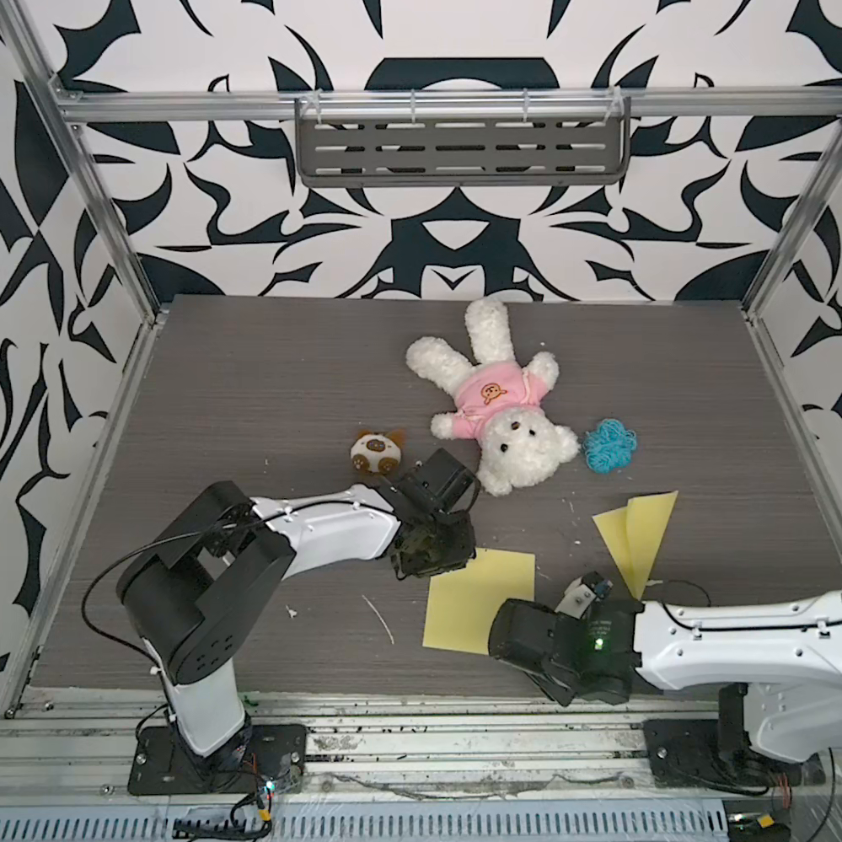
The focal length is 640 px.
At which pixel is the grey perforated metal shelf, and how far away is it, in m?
(410, 139), 0.955 m
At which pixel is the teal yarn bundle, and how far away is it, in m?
(609, 448), 1.000 m
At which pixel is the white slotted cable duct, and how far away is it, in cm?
(508, 821), 71.7 cm
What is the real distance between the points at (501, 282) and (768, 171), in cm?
48.2
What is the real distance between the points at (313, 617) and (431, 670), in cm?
17.3
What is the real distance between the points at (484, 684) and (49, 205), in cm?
92.1
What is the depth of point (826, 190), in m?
1.04
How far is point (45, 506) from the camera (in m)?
0.92
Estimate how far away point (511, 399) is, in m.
0.98
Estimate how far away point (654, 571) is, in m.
0.90
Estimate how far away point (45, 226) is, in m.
0.94
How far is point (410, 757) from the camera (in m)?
0.77
